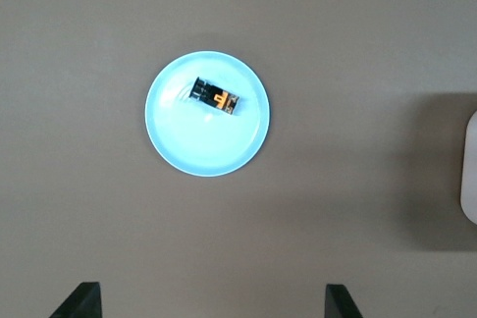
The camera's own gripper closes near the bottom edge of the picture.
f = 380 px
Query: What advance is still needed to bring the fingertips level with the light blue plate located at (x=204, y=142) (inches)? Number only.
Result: 16.8
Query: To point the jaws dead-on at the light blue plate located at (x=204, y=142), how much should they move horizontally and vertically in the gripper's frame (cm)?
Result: left: 4.0, then up: 5.3
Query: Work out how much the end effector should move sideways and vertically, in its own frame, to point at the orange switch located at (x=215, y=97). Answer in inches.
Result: left: 0.8, then up: 4.7
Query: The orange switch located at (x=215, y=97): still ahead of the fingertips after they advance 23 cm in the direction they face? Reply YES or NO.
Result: YES
